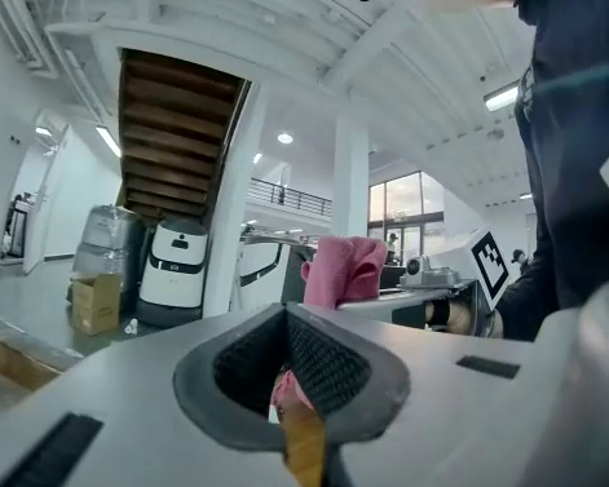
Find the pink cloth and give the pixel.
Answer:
[345, 270]

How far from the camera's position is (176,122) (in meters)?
1.662

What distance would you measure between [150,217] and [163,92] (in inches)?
76.82

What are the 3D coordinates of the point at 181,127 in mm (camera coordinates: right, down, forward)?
(-1407, -1308, 1719)

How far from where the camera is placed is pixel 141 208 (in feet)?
8.022

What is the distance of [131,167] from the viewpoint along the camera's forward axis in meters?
1.916

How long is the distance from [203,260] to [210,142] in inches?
58.03

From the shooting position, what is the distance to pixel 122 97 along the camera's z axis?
1.180 metres

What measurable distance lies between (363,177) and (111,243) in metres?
2.621

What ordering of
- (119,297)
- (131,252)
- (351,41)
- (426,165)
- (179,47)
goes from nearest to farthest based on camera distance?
(179,47) → (351,41) → (119,297) → (131,252) → (426,165)

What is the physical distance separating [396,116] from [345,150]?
107.6cm

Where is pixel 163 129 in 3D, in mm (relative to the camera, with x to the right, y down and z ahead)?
(-1705, -1337, 1741)

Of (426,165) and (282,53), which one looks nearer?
(282,53)

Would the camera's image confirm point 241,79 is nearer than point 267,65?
No

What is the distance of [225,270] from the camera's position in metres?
1.384

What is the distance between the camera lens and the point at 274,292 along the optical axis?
71.87 inches

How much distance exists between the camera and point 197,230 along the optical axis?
1.913 m

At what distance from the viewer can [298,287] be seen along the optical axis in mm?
1929
